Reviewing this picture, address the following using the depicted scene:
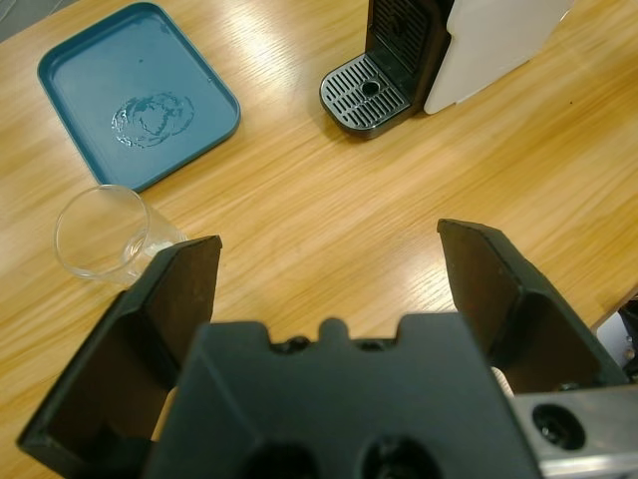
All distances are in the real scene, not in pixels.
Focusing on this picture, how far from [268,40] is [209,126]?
13.9 centimetres

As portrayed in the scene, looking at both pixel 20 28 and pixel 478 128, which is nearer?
pixel 478 128

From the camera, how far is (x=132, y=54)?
0.355 metres

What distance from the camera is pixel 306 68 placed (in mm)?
354

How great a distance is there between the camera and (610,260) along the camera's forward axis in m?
0.300

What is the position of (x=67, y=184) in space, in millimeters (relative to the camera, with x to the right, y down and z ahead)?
(-278, -80, 315)

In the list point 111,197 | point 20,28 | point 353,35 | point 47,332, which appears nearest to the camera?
point 111,197

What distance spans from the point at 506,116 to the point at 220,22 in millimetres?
369

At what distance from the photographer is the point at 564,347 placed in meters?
0.068

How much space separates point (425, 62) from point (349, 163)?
112mm

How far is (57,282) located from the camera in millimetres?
290

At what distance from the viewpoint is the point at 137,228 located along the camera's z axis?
0.304 m

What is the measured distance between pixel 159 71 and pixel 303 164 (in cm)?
21.1

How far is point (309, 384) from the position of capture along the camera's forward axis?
0.157 ft

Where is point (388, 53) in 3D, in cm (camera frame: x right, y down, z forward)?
(6.3, -20.6, 29.6)

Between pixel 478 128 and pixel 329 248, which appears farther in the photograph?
pixel 478 128

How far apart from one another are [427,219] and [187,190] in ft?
0.836

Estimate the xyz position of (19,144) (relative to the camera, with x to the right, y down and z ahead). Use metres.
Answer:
(-0.350, -0.131, 0.326)

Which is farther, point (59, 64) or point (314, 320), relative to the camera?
point (59, 64)

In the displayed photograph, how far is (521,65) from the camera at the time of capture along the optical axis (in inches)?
14.11

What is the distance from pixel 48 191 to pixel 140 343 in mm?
355

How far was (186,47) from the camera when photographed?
354 millimetres

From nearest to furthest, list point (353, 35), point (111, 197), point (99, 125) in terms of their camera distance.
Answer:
1. point (111, 197)
2. point (99, 125)
3. point (353, 35)
